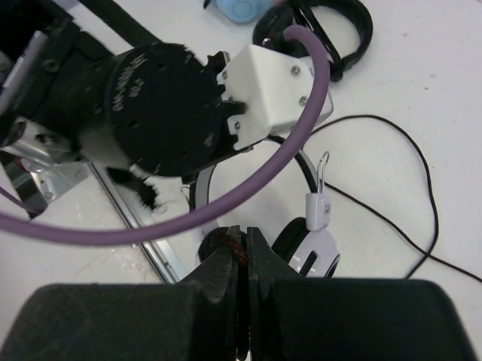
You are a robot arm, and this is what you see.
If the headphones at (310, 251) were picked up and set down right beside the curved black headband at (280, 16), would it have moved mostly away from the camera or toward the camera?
away from the camera
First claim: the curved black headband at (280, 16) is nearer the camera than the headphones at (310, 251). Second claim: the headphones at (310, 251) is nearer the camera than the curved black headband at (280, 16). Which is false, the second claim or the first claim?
the first claim
